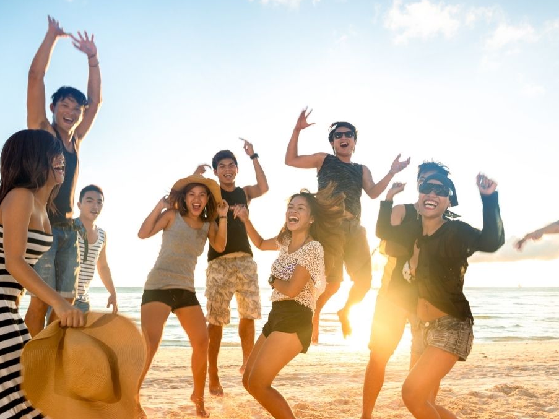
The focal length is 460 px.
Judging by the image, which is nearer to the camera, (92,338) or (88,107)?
(92,338)

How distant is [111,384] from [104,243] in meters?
4.97

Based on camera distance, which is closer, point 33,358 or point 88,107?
point 33,358

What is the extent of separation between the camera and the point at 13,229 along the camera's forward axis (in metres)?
2.66

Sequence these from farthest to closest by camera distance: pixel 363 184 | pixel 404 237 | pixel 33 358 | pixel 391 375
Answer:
pixel 391 375 > pixel 363 184 > pixel 404 237 > pixel 33 358

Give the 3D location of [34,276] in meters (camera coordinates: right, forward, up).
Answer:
(-1.42, 2.64, -0.40)

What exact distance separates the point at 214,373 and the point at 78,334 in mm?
3825

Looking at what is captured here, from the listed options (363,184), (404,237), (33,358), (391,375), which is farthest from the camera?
(391,375)

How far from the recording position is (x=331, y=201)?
15.1 ft

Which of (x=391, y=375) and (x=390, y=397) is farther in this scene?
(x=391, y=375)

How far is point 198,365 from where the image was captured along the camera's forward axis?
5082mm

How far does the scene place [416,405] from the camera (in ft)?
11.8

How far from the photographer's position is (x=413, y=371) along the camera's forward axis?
368cm

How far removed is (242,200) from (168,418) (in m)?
2.79

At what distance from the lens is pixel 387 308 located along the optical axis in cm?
434

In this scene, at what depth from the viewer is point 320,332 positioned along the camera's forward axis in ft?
55.6

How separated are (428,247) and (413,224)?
328mm

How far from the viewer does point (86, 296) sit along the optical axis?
6.61 metres

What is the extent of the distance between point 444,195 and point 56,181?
316 cm

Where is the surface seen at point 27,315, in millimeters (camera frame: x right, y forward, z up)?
(-2569, 4608, -1090)

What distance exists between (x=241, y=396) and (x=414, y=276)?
11.3 ft

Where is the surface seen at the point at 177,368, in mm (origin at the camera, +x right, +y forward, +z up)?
(-2078, 9125, -3255)

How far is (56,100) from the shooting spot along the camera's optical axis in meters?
4.66
